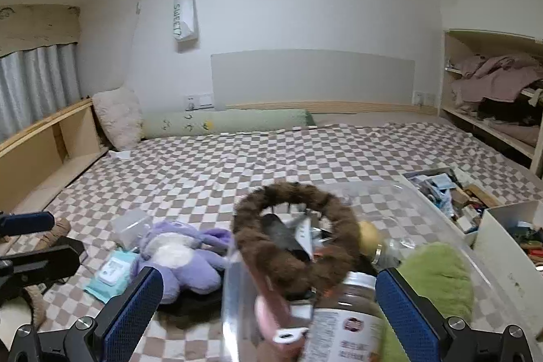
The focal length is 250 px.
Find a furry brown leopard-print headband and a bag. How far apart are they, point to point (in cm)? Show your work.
Furry brown leopard-print headband: pixel (289, 274), depth ≈ 20.0 cm
Bag: pixel (185, 27), depth ≈ 96.7 cm
Gap across the image ≈ 97.3 cm
Depth gap = 96.7 − 20.0 = 76.7 cm
Total distance = √(gap across the image² + depth gap²) = √(97.3² + 76.7²) = 123.9 cm
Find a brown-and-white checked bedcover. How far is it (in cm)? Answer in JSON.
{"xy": [192, 180], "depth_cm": 83.2}
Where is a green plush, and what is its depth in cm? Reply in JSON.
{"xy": [434, 270], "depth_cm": 18.3}
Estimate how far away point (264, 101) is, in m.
1.288
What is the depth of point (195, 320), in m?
0.386
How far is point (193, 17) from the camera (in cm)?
96.4
